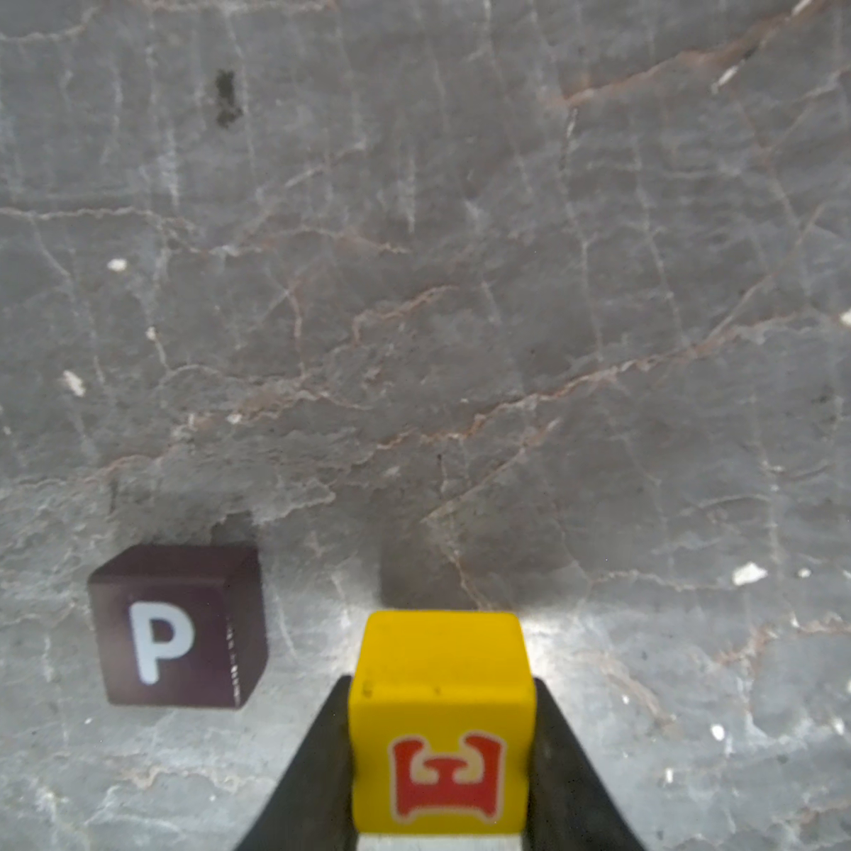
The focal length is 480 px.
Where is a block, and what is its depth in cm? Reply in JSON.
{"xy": [442, 689], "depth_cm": 7.5}
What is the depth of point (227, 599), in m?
0.097
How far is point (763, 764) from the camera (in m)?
0.115
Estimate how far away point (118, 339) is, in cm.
10.1
